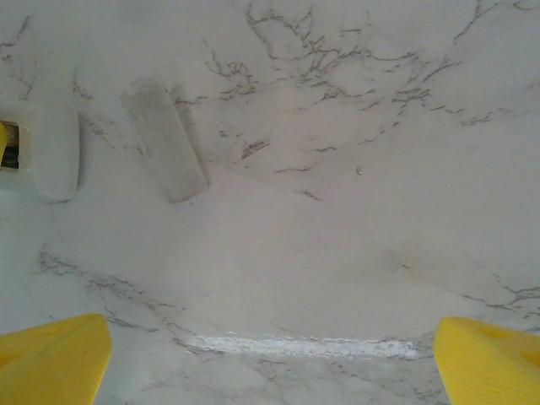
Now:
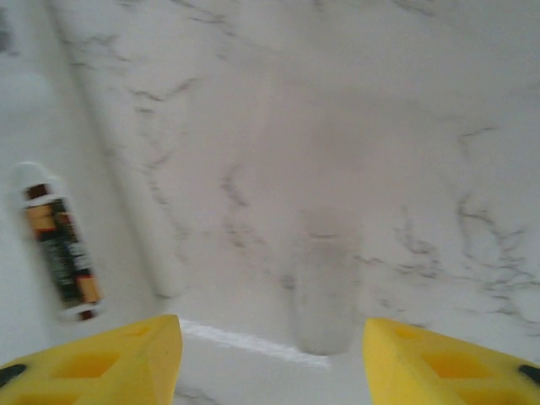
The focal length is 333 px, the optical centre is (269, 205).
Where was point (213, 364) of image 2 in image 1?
[115, 247]
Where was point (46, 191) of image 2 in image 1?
out of view
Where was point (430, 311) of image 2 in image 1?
[264, 125]
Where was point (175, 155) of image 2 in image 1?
[35, 81]
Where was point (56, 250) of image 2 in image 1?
out of view
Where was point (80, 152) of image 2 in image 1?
out of view
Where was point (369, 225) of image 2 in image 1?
[183, 70]
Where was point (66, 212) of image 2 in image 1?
out of view
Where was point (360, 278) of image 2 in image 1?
[194, 119]
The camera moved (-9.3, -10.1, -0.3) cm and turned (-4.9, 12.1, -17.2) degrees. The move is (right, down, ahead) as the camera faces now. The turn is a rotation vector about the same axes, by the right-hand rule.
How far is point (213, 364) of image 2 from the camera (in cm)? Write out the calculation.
Same point in image 1: (115, 247)
Lens distortion: small
Corrected for the turn = (115, 247) rotated by (4.9, -12.1, 17.2) degrees = (18, 157)
Disparity in y = 157 − 364 = -207 px
Pixels from centre = 157 − 205 = -48 px
Depth = (focal length × move down − pixels from centre × move ahead) / disparity = (333 × (-10.1) − (-48) × (-0.3)) / (-207) = (-3363.3 − 14.4) / (-207) = -3377.7 / (-207) = 16.3 cm
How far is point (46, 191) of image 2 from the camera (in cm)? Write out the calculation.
Same point in image 1: out of view, so can't triangulate
Depth by eye ≈ 13.5 cm
